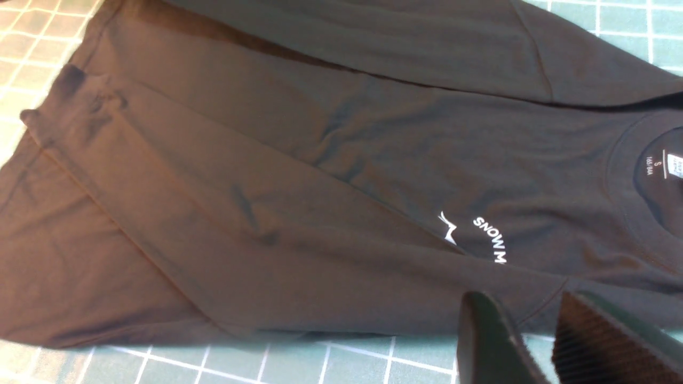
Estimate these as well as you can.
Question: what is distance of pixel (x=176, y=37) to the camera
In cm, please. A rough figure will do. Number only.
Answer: 57

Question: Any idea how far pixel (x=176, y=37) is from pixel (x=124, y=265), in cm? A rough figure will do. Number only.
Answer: 28

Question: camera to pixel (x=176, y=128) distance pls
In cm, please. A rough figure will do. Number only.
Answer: 51

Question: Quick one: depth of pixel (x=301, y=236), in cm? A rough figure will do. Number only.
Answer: 43

